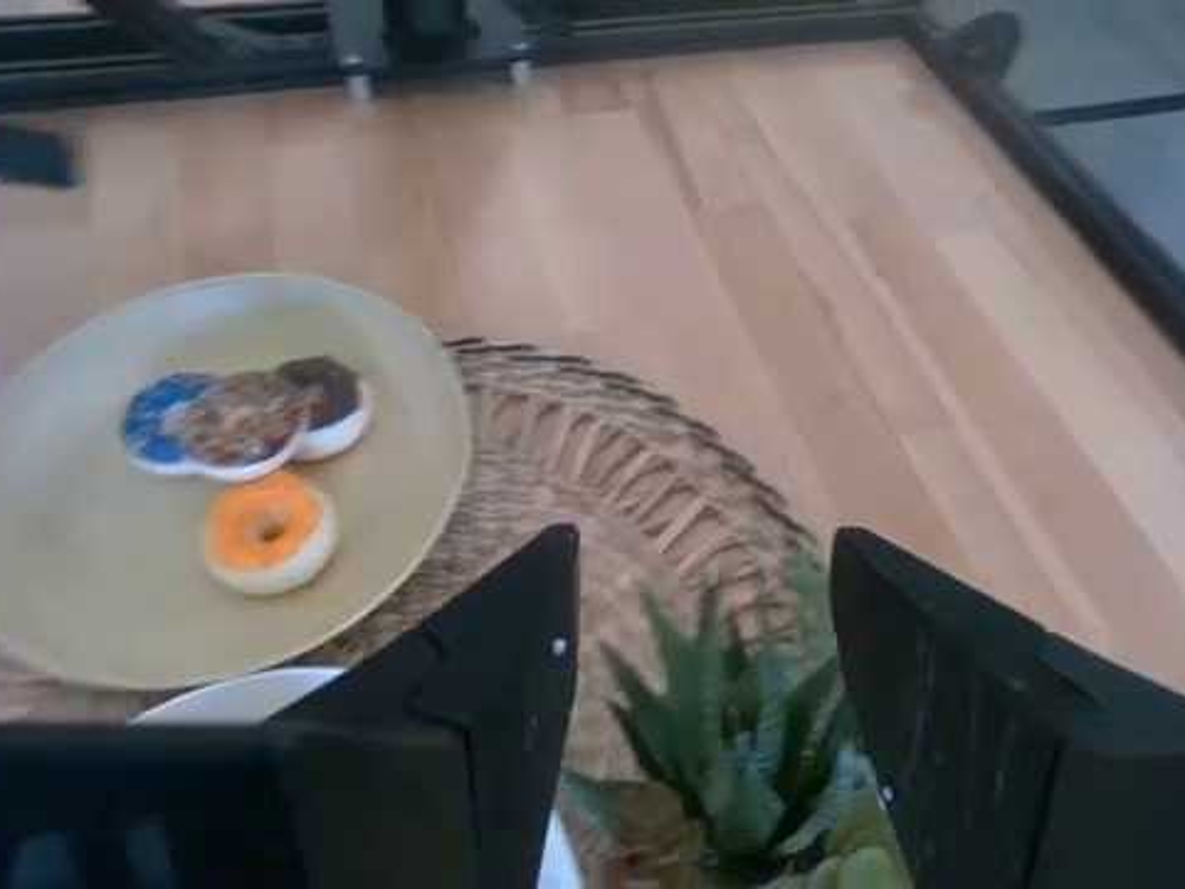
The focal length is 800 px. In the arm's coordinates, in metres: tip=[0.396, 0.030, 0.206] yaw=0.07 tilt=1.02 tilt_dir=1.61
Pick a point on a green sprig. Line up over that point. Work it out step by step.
Green sprig: pixel (727, 739)
Spot straight below the gripper: (653, 795)
Gap right in the picture ≈ 0.020 m
Gap up in the picture ≈ 0.017 m
Picture right, in the arm's axes = (cos(yaw), sin(yaw)) = (cos(0.07), sin(0.07)) = (0.998, 0.070)
Picture up, in the arm's axes = (-sin(yaw), cos(yaw)) = (-0.070, 0.998)
Move = gap right × picture right + gap up × picture up = 0.020 × (0.998, 0.070) + 0.017 × (-0.070, 0.998) = (0.019, 0.018) m
Goal = tip + move = (0.396, 0.030) + (0.019, 0.018) = (0.415, 0.048) m
Distance to move = √(0.019² + 0.018²) = 0.026 m
Lined up before the move (within 0.02 m)? 0.026 ≥ 0.02, so no
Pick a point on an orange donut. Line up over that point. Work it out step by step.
Orange donut: pixel (262, 534)
Spot straight below the gripper: (653, 795)
Gap right in the picture ≈ -0.147 m
Gap up in the picture ≈ 0.113 m
Picture right, in the arm's axes = (cos(yaw), sin(yaw)) = (cos(0.07), sin(0.07)) = (0.998, 0.070)
Picture up, in the arm's axes = (-sin(yaw), cos(yaw)) = (-0.070, 0.998)
Move = gap right × picture right + gap up × picture up = -0.147 × (0.998, 0.070) + 0.113 × (-0.070, 0.998) = (-0.155, 0.102) m
Goal = tip + move = (0.396, 0.030) + (-0.155, 0.102) = (0.241, 0.132) m
Distance to move = √((-0.155)² + 0.102²) = 0.186 m
Lined up before the move (within 0.02 m)? 0.186 ≥ 0.02, so no
